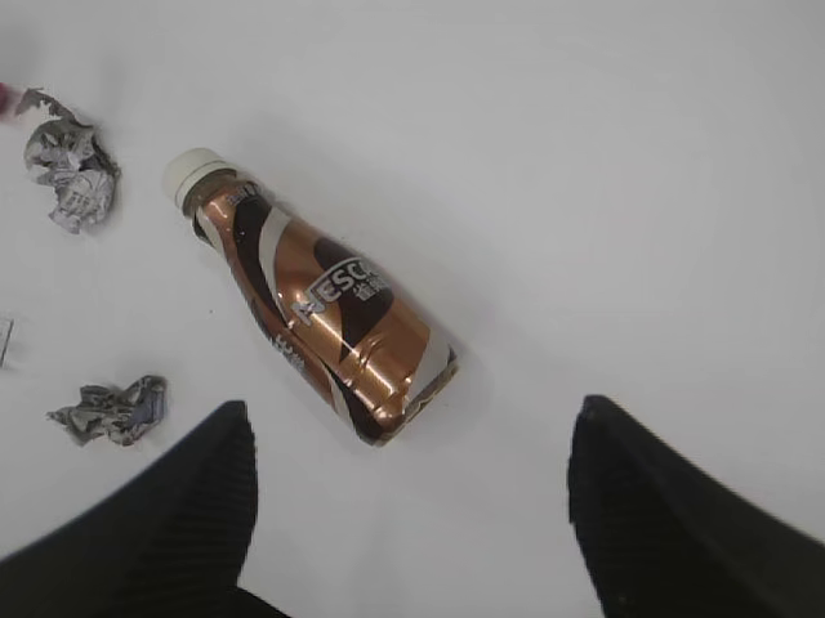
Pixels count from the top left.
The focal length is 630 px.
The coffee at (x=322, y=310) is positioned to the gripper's left.
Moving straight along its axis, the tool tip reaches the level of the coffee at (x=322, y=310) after 14 centimeters.
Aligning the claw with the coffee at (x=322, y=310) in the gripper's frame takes 3 centimeters to the left and 5 centimeters down.
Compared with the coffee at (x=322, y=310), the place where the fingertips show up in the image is lower.
